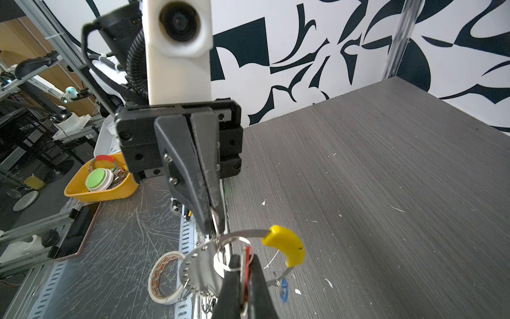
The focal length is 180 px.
Q: To bring the tape roll at pixel [162, 278] horizontally closer to the red key at pixel [247, 270], is moving it leftward in the image the wrong way?
A: yes
B: no
A: A: yes
Q: If the red key at pixel [247, 270] were nudged slightly to the left from the camera's view, would the red key at pixel [247, 270] and the tape roll at pixel [162, 278] end up further apart or closer together?
A: closer together
B: further apart
A: A: closer together
Q: Would the tape roll at pixel [162, 278] need a longer hook than the red key at pixel [247, 270] to pull it in to the camera?
A: no
B: yes
A: B: yes
Q: Would it be a mistake to say the tape roll at pixel [162, 278] is farther from the camera than the red key at pixel [247, 270]?
A: no
B: yes
A: A: no
